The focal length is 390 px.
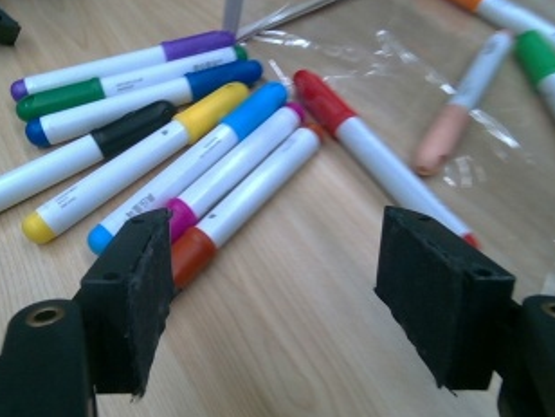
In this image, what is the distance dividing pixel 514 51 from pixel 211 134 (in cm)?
22.0

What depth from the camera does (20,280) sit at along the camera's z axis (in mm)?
162

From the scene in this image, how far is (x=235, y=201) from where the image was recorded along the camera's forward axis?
180mm

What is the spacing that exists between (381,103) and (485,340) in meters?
0.190

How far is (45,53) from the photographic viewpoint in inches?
9.47

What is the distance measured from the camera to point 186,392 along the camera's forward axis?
0.486 feet

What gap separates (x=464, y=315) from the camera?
2.90 inches

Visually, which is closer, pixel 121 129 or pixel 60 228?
pixel 60 228

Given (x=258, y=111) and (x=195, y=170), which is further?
(x=258, y=111)

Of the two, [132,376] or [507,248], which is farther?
[507,248]

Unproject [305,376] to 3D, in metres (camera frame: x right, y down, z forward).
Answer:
(0.011, 0.066, 0.157)

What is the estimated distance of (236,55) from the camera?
0.234m

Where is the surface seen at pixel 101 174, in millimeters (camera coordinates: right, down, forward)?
(-84, -16, 180)

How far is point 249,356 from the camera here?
15.8 cm

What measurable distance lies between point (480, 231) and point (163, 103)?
174mm

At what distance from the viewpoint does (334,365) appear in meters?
0.160

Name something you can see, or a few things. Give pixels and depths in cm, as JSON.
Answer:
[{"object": "orange-capped marker", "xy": [240, 208], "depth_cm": 17.9}]

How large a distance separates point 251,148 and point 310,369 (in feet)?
0.344
